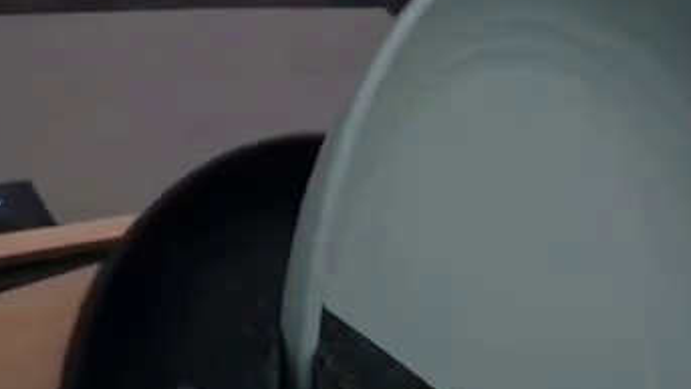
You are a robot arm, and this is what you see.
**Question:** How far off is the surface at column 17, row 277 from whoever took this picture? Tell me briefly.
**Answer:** Maybe 34.3cm.

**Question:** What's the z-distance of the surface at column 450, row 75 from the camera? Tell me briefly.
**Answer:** Close to 15.3cm.

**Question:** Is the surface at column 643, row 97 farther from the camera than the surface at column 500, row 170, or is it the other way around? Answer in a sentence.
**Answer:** The surface at column 643, row 97 is farther.

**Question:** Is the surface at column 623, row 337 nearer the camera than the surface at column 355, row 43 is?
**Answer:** yep

